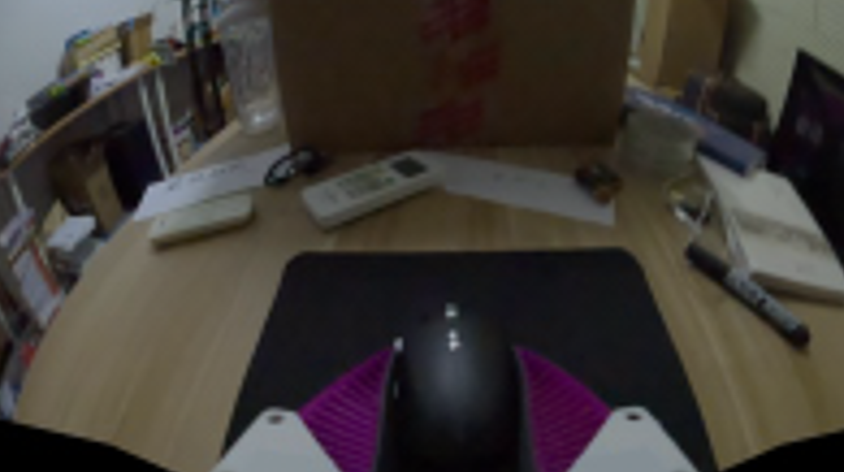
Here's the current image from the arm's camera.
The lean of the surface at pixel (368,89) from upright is 1 deg.
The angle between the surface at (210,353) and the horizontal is 0 deg.
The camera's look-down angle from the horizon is 37 deg.
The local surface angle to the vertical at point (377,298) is 88 deg.
